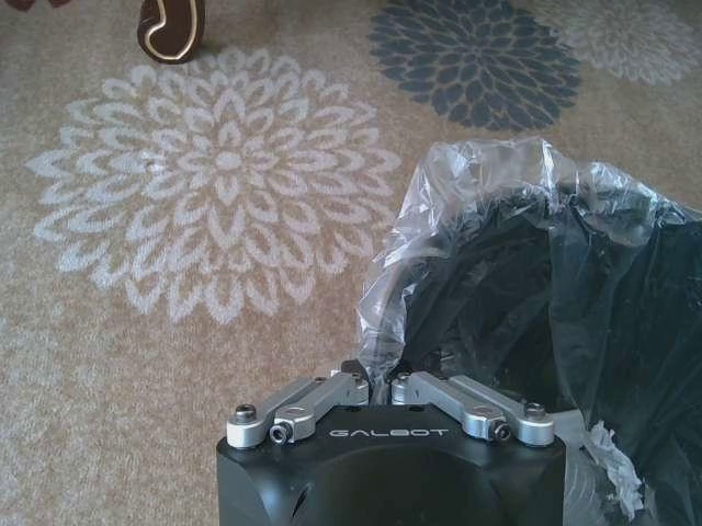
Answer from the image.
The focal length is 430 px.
What depth does the camera see point 102,468 at? -> ~38.0 cm
Looking at this photo, is point 145,166 or point 24,323 farther from where the picture was taken? -> Point 145,166
depth from camera for point 70,308 -> ~44.0 cm
Tell me whether point 180,170 is closer to the camera than point 221,427. -> No
Need depth of point 46,423 from the camera. -> ~39.0 cm
Distance of point 180,170 relative to point 221,427? -> ~31.6 cm
